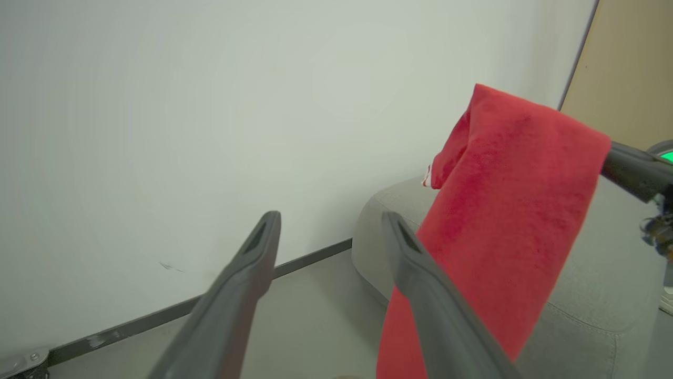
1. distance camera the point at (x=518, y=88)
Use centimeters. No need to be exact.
~125 centimeters
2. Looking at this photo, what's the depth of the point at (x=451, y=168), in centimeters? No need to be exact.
~25 centimeters
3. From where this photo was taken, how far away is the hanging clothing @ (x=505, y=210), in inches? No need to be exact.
~8 inches
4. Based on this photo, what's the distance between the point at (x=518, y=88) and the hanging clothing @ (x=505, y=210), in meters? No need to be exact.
~1.43 meters
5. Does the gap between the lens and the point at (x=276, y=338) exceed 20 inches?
yes
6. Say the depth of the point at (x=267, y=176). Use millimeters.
~720 millimeters
